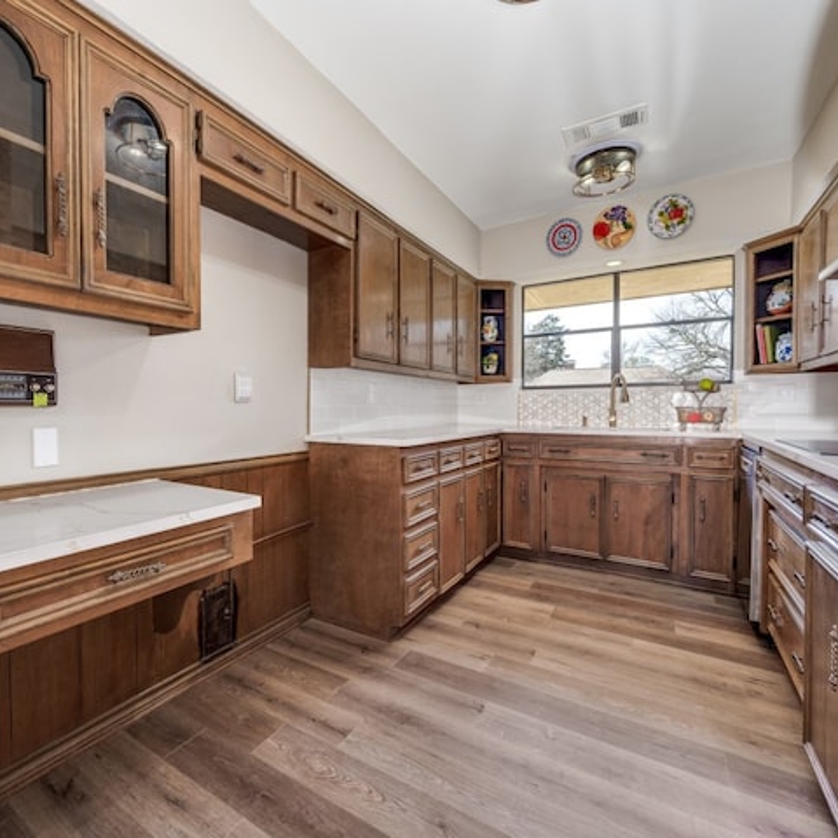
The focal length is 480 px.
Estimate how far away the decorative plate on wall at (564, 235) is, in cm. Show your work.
Edges: (564, 218), (564, 257)
True size: about 31.9 cm
Size in the image = 257 - 218 = 39 px
Distance = focal length * true size / size in the image = 480 * 31.9 / 39 = 392.6 cm
